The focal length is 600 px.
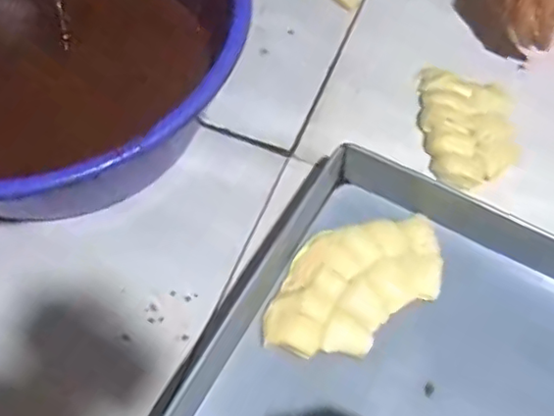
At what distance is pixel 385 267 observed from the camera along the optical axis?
582 millimetres

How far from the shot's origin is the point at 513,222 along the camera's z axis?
615mm

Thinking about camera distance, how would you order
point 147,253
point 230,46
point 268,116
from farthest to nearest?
1. point 268,116
2. point 147,253
3. point 230,46

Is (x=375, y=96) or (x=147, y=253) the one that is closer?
(x=147, y=253)

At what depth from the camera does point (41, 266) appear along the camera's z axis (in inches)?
23.57

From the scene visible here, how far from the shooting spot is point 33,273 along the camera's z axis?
59.6 cm

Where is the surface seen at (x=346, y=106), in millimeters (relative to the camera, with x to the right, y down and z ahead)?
(82, -119, 702)

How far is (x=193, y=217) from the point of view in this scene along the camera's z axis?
62.8cm

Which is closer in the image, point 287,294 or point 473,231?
point 287,294

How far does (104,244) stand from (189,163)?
125mm

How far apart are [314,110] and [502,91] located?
0.741 feet

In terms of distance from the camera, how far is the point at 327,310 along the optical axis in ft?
1.821

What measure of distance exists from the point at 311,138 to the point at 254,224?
12.5cm

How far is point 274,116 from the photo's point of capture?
690 millimetres

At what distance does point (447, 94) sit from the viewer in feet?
2.190

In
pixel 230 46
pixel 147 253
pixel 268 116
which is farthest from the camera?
pixel 268 116

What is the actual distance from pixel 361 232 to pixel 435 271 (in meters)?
0.083

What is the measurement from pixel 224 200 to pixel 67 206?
156mm

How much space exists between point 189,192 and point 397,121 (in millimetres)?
253

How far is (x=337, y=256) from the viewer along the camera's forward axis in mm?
578

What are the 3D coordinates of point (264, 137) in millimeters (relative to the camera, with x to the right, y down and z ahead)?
(-14, -78, 674)

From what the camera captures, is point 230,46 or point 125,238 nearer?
point 230,46

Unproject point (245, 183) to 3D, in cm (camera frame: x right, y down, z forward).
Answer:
(-3.4, -2.6, 65.1)
